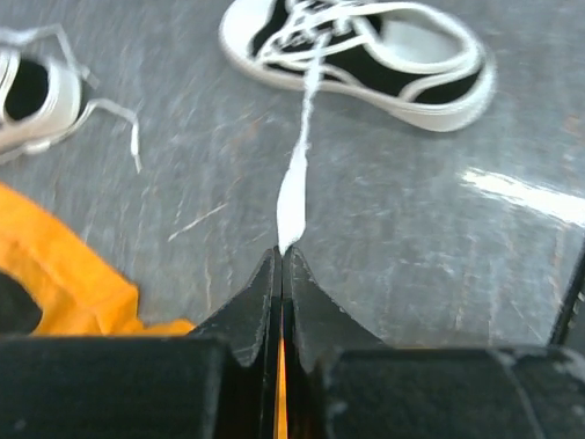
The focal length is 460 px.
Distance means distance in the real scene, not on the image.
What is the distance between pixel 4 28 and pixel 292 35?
1.307 ft

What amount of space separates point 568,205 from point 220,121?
0.312m

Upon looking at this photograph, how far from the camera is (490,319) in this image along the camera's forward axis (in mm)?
358

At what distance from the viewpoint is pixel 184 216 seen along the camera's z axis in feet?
1.443

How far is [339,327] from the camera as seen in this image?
3.40 inches

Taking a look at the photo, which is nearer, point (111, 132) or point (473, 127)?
point (473, 127)

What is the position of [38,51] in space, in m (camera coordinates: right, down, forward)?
(-0.298, -0.197, 0.518)

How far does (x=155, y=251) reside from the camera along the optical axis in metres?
0.443

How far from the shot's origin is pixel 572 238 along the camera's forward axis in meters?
0.351

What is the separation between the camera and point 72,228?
1.548 feet

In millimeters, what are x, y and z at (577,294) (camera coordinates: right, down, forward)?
(215, 57, 345)

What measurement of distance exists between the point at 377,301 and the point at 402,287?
2.4cm

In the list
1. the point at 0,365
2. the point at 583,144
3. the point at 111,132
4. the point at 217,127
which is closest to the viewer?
the point at 0,365

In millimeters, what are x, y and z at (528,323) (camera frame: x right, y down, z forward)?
(181, 80, 351)

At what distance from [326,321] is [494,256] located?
0.315 meters

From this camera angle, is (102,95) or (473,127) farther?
(102,95)

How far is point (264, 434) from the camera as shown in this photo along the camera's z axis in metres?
0.064

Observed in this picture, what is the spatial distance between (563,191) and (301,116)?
0.228 m

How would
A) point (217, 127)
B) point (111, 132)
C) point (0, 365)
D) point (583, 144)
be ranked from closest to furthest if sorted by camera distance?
point (0, 365), point (583, 144), point (217, 127), point (111, 132)

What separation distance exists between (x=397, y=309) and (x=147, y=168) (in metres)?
0.278

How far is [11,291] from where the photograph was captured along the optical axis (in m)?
0.394

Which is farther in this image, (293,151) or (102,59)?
(102,59)

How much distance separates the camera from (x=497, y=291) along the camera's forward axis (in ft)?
1.181
